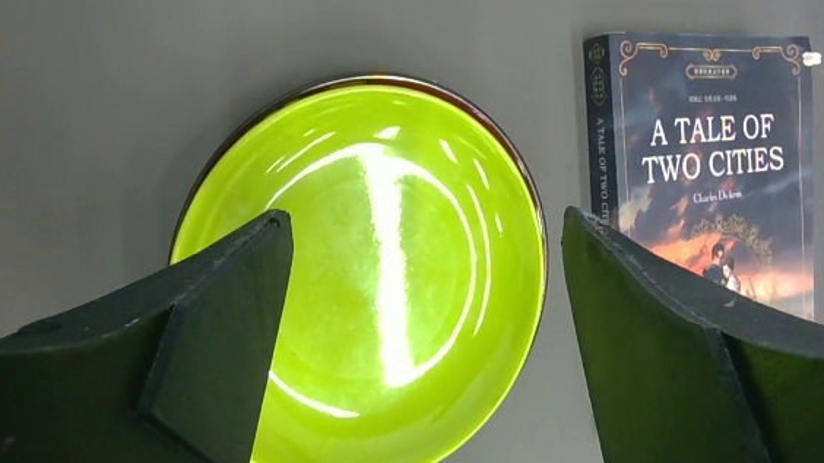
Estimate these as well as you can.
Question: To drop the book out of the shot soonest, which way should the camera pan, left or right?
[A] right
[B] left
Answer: B

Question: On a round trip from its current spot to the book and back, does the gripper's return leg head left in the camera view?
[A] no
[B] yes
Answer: B

